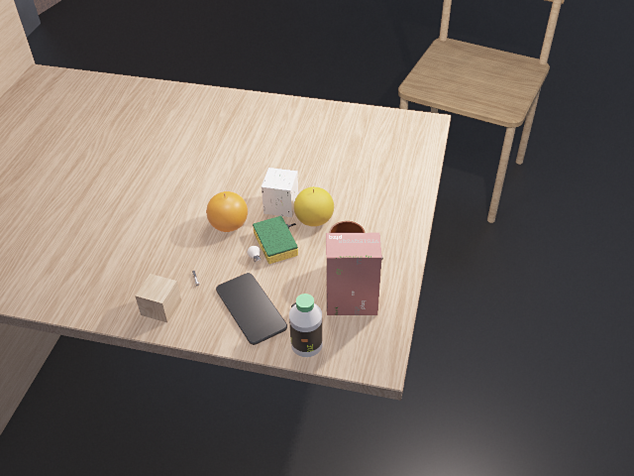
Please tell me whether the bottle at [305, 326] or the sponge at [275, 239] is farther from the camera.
the sponge
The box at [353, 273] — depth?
around 1.23 metres
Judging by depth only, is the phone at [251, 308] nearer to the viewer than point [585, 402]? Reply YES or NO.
YES
